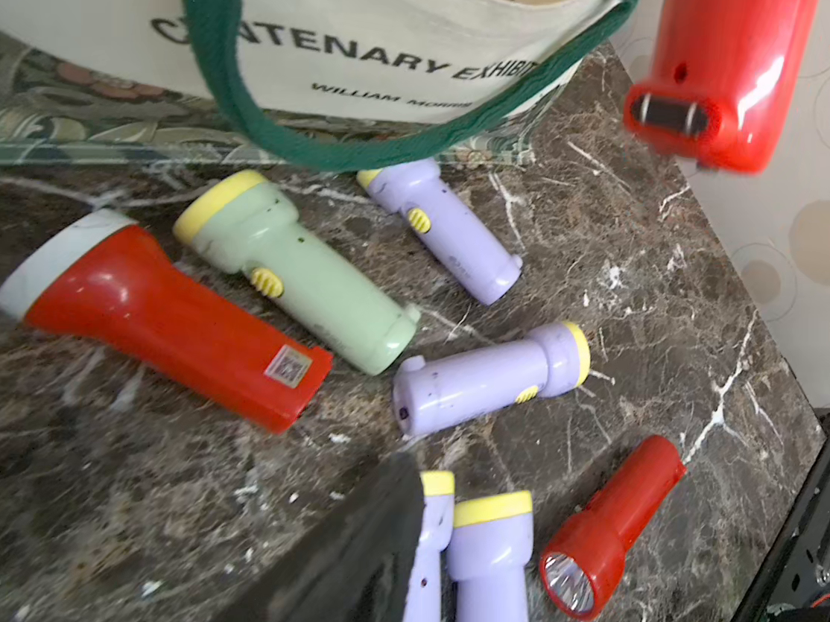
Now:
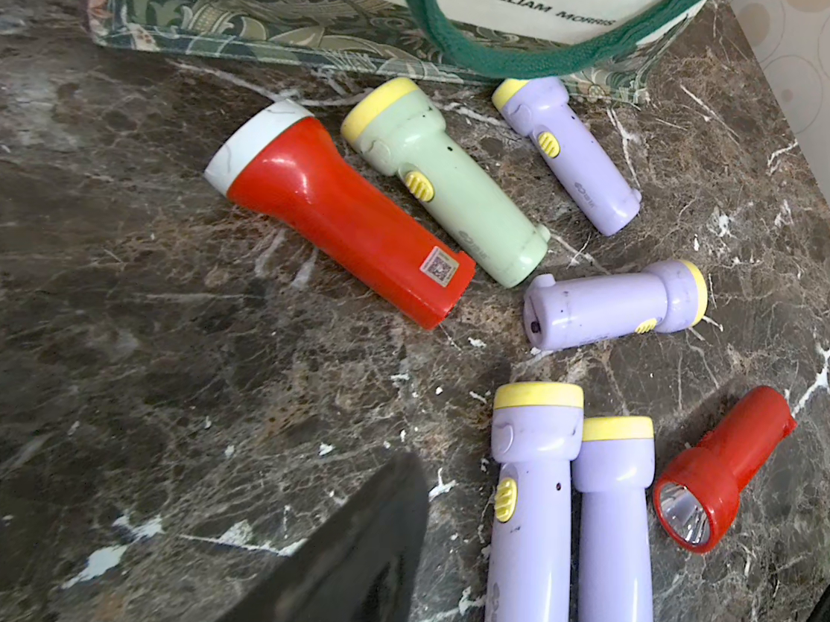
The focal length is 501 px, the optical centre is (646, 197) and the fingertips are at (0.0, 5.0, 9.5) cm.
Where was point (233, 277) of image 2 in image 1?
[34, 410]
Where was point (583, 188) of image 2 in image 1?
[458, 261]
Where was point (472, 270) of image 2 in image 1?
[329, 364]
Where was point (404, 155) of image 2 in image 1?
[249, 251]
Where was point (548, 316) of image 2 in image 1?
[415, 402]
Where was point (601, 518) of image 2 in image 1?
[476, 606]
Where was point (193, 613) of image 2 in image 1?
out of view
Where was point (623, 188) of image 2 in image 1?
[502, 256]
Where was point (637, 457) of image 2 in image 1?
[513, 536]
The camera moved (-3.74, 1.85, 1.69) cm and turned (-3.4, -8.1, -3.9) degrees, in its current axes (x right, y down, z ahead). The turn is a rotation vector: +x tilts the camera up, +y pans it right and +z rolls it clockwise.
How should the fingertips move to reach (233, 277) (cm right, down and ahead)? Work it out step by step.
Same point in image 1: (34, 410)
Lens distortion: small
Without the rotation = (34, 410) rotated by (3.4, 8.1, 3.9) degrees = (185, 316)
Parallax in x = 185 - 233 = -48 px
Pixels from centre = 185 - 646 = -461 px
Depth = (focal length * move right - pixels from centre * move ahead) / parallax = (501 * (-3.74) - (-461) * 1.69) / (-48) = (-1873.74 - (-779.09)) / (-48) = -1094.65 / (-48) = 22.8 cm
Right of the camera ~ -18.8 cm
Down from the camera ~ 3.4 cm
From the fingertips = (right, down, depth) - fingertips = (-18.8, 3.4, 22.8) - (0.0, 5.0, 9.5) = (-18.8, -1.6, 13.3) cm
Between the fingers? no
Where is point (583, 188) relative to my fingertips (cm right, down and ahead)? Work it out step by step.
Same point in image 1: (458, 261)
Lens distortion: small
Without the rotation = (458, 261) rotated by (3.4, 8.1, 3.9) degrees = (533, 219)
Parallax in x = 533 - 583 = -50 px
Pixels from centre = 533 - 646 = -113 px
Depth = (focal length * move right - pixels from centre * move ahead) / parallax = (501 * (-3.74) - (-113) * 1.69) / (-50) = (-1873.74 - (-190.97)) / (-50) = -1682.77 / (-50) = 33.7 cm
Right of the camera = (x - centre x) * depth / focal length = (583 - 646) * 33.7 / 501 = -4.2 cm
Down from the camera = (y - centre y) * depth / focal length = (188 - 197) * 33.7 / 501 = -0.6 cm
From the fingertips = (right, down, depth) - fingertips = (-4.2, -0.6, 33.7) - (0.0, 5.0, 9.5) = (-4.2, -5.6, 24.2) cm
Between the fingers? no
